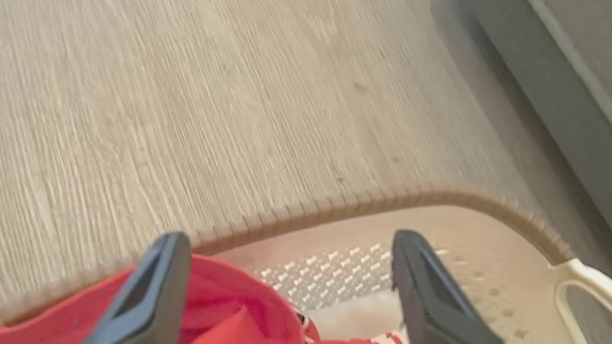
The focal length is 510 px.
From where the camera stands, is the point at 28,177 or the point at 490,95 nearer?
the point at 28,177

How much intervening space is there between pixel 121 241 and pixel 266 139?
0.442 ft

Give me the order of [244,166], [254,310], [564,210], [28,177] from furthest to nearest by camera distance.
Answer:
[564,210] → [244,166] → [28,177] → [254,310]

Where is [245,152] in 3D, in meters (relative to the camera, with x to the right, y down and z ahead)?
(-0.048, -0.015, 0.396)

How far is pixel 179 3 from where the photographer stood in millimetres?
445

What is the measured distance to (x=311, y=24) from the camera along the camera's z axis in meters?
0.474

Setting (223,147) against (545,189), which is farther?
(545,189)

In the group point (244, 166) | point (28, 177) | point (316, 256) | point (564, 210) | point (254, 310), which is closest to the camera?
point (254, 310)

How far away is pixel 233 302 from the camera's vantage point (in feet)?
0.568

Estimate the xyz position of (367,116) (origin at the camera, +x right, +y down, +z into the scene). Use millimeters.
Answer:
(53, -48, 443)

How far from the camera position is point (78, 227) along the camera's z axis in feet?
1.106

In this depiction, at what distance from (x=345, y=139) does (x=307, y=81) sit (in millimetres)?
64

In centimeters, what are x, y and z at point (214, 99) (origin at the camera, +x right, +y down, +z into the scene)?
(-7.4, -5.8, 41.1)

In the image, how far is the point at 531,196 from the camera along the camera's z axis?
17.67 inches

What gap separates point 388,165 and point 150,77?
0.205 metres

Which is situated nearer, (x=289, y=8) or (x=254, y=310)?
(x=254, y=310)

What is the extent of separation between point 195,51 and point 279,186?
0.138 meters

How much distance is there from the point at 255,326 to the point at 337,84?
1.019 ft

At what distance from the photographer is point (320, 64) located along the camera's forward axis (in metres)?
0.455

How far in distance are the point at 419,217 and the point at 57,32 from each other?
1.059 feet

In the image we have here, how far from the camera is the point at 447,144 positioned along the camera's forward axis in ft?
1.478

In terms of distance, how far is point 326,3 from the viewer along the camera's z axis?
491 millimetres

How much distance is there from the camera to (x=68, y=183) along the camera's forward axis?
349mm
